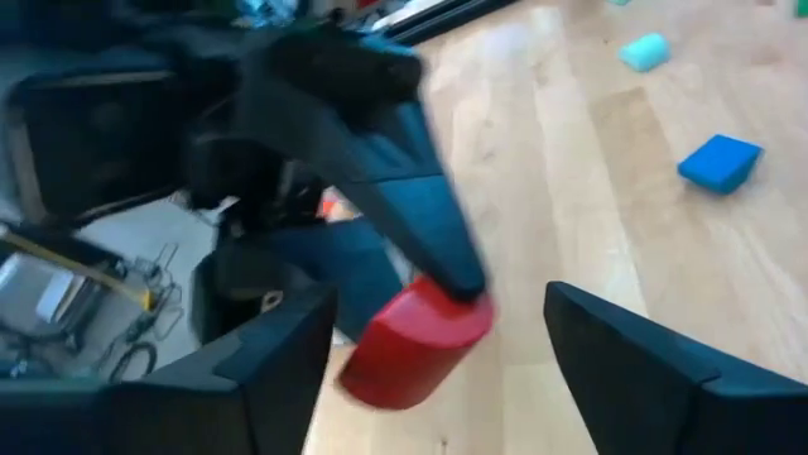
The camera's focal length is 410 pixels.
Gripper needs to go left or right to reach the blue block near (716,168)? Right, I think.
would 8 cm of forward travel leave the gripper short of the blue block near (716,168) Yes.
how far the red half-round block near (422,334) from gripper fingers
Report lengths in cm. Roughly 2.6 cm.
